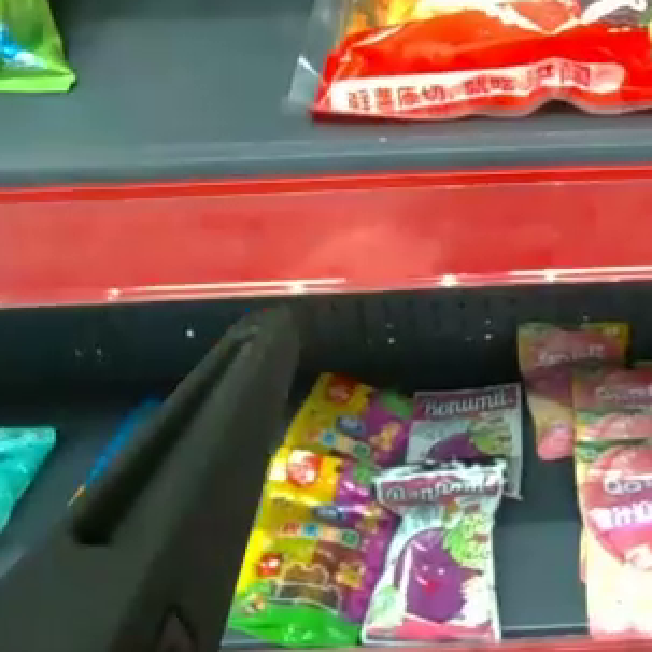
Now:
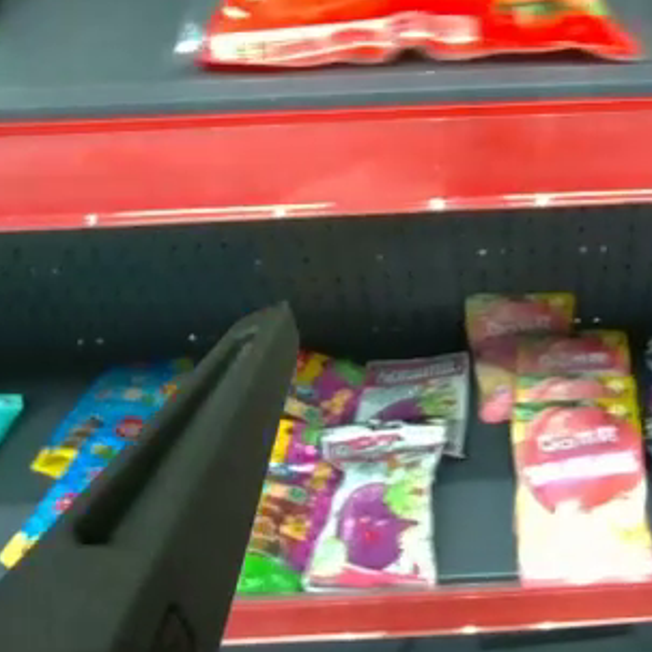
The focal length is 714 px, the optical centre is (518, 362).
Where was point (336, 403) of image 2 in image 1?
[385, 438]
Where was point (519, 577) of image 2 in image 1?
[588, 629]
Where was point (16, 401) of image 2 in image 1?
[49, 434]
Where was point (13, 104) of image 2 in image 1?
[115, 162]
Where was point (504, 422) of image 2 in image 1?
[563, 461]
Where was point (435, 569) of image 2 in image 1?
[500, 620]
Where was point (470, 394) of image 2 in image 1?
[524, 429]
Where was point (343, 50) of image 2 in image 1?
[478, 101]
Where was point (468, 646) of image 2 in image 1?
out of view
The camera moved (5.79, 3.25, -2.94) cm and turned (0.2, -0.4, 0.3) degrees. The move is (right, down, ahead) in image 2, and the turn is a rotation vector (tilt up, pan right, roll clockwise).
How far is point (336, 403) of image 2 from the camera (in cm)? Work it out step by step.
Match in image 1: (385, 438)
Lens distortion: small
Without the rotation = (385, 438) rotated by (-0.2, 0.4, -0.3) degrees = (391, 441)
Disparity in x = 391 - 336 = 55 px
Pixels from centre = 391 - 518 = -127 px
Depth = (focal length * move right - pixels from centre * move ahead) / disparity = (714 * 5.79 - (-127) * (-2.94)) / 55 = (4134.06 - 373.38) / 55 = 3760.68 / 55 = 68.4 cm
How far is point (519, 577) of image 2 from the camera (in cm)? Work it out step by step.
Match in image 1: (588, 629)
Lens distortion: small
Without the rotation = (588, 629) rotated by (-0.2, 0.4, -0.3) degrees = (595, 632)
Disparity in x = 595 - 519 = 76 px
Pixels from centre = 595 - 518 = 77 px
Depth = (focal length * move right - pixels from centre * move ahead) / disparity = (714 * 5.79 - 77 * (-2.94)) / 76 = (4134.06 - (-226.38)) / 76 = 4360.44 / 76 = 57.4 cm
